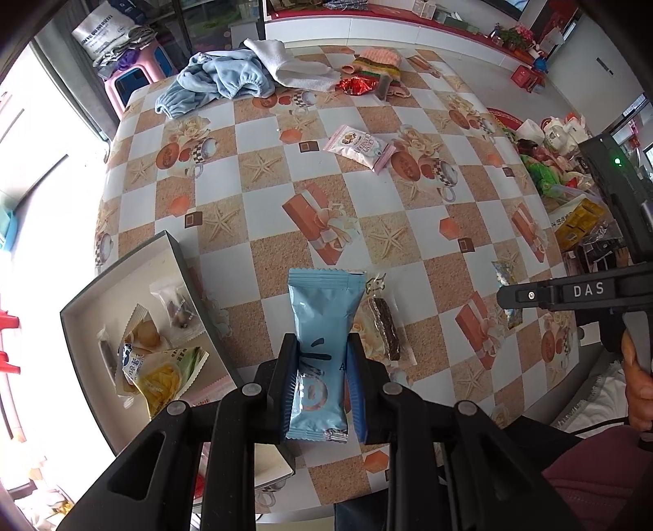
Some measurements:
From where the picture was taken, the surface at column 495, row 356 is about 26.5 cm away.
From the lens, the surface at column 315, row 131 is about 31.5 cm away.
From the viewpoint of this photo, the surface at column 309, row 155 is 30.5 cm away.
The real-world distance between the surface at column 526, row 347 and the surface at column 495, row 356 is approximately 7.2 cm.
